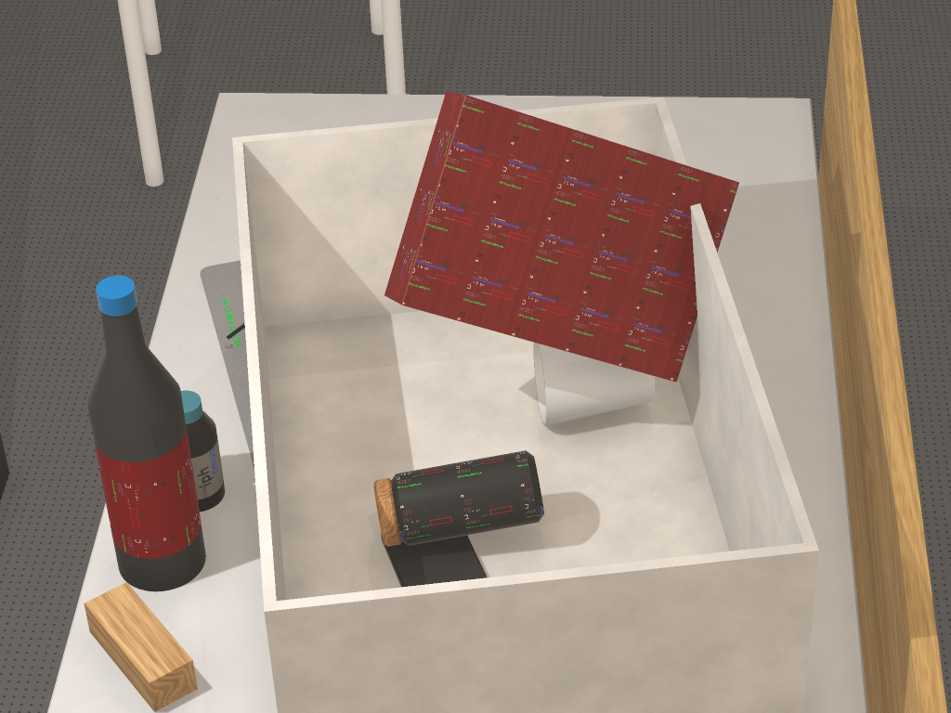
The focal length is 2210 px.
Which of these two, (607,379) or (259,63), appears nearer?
(607,379)

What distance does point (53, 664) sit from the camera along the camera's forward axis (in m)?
2.646

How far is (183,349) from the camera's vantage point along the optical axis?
7.022ft

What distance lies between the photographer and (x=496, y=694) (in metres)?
1.651

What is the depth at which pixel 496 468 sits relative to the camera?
1875mm

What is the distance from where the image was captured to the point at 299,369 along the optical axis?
210.6 centimetres

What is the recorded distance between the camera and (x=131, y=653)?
1.790 m

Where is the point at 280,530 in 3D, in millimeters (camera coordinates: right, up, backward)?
(-170, -152, -1938)

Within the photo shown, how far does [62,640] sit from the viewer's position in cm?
267.6

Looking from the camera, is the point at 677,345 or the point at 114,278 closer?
the point at 114,278

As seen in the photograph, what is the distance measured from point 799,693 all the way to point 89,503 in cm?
138.5

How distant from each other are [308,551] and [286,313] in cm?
31.6

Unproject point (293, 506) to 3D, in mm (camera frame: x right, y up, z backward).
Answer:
(-162, -133, -1961)

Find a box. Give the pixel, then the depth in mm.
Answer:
(556,237), 1887 mm

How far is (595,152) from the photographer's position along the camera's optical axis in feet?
6.184

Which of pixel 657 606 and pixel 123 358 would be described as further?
pixel 123 358

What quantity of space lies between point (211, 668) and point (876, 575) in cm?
56.2

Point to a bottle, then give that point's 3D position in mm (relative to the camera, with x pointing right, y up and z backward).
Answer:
[143, 452], at (-268, -78, -1790)

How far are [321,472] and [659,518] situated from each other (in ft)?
1.009
